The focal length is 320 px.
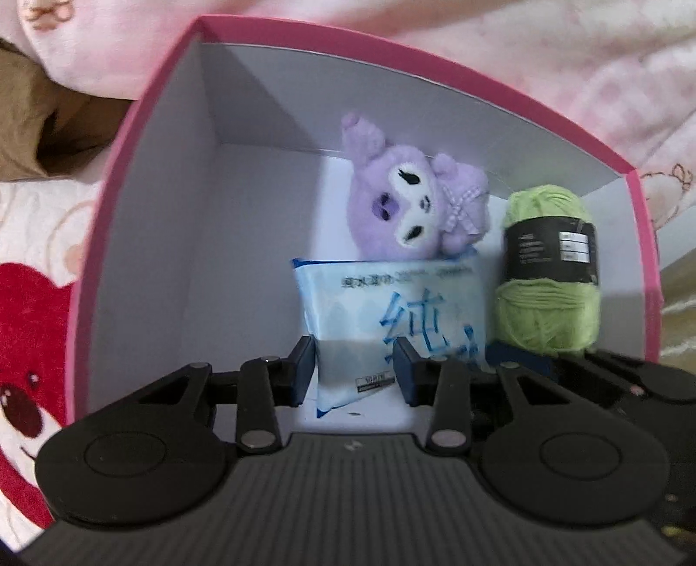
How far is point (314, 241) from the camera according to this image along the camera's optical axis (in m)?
0.199

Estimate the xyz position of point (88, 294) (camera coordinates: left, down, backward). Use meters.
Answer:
(0.080, 0.007, -0.074)

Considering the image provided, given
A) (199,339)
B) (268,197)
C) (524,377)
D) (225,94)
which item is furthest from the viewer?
(268,197)

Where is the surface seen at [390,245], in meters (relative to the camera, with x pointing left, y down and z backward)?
(-0.021, -0.015, -0.177)

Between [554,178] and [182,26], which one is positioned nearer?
[182,26]

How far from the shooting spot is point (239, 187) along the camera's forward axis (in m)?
0.193

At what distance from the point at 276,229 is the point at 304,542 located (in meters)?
0.176

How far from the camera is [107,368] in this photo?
85mm

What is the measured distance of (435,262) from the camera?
188 millimetres

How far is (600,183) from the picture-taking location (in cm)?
18.2

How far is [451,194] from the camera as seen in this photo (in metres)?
0.187

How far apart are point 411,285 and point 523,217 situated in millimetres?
87

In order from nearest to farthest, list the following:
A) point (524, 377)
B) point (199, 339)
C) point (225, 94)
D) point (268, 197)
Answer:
1. point (524, 377)
2. point (225, 94)
3. point (199, 339)
4. point (268, 197)

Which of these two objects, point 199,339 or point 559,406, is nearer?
point 559,406

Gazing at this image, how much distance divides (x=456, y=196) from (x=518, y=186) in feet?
0.205

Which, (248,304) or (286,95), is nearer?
(286,95)

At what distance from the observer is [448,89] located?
13.5 centimetres

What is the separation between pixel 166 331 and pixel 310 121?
140 mm

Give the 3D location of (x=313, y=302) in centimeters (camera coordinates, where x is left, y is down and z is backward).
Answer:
(1.8, 1.4, -15.4)

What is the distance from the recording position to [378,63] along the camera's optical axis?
0.125 m

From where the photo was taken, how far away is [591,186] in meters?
0.187

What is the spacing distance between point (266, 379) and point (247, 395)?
0.43 inches

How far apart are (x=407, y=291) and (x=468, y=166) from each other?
3.67 inches
